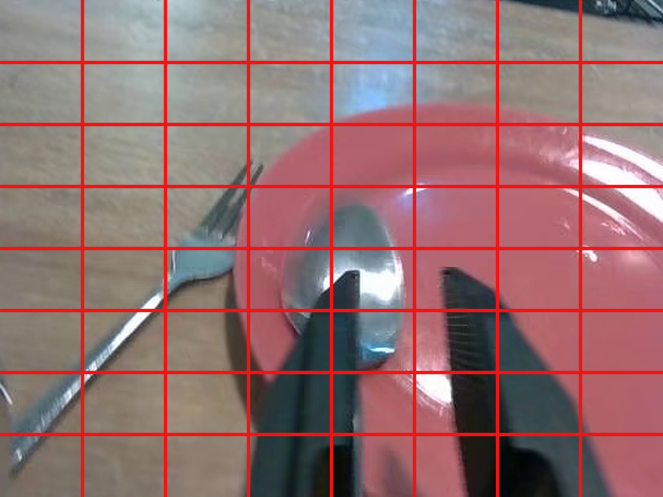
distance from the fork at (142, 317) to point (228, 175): 7.6 cm.
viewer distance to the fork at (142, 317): 17.2 cm.
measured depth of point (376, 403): 14.8 cm.
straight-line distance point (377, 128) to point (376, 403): 12.9 cm.
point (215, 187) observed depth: 21.6 cm.
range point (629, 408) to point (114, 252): 18.0 cm.
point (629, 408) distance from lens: 16.5 cm.
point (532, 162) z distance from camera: 24.5 cm.
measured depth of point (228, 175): 22.2 cm.
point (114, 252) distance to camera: 18.7 cm.
